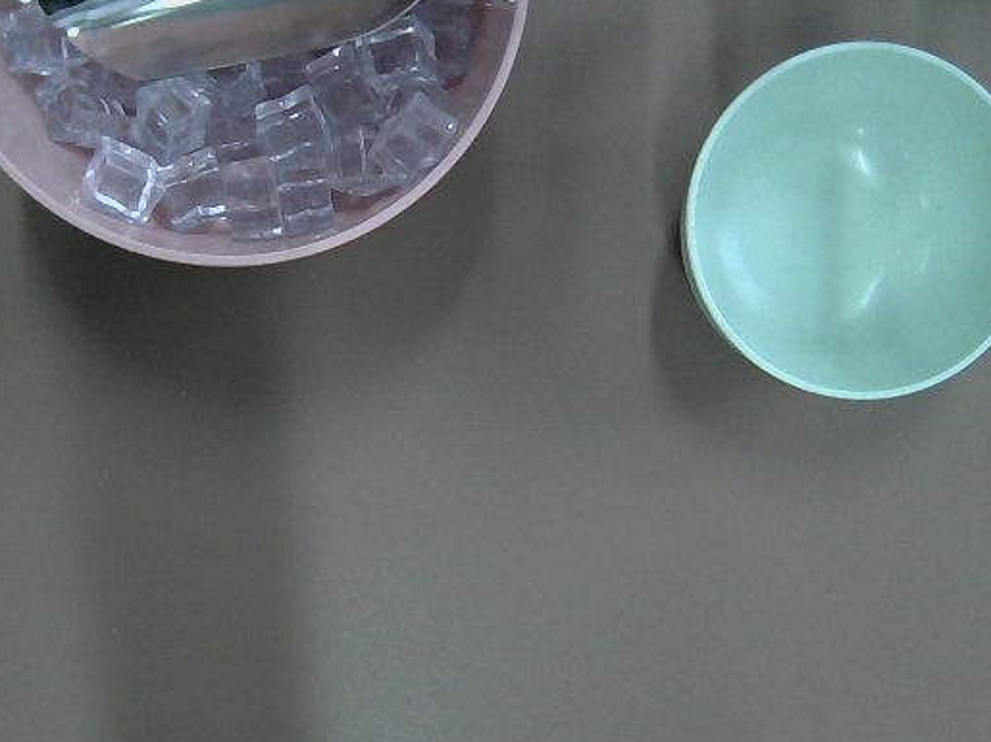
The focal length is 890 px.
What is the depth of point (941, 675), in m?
0.40
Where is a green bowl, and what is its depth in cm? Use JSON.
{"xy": [851, 220], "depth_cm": 38.8}
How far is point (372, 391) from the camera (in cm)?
39.5
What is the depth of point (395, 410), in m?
0.40
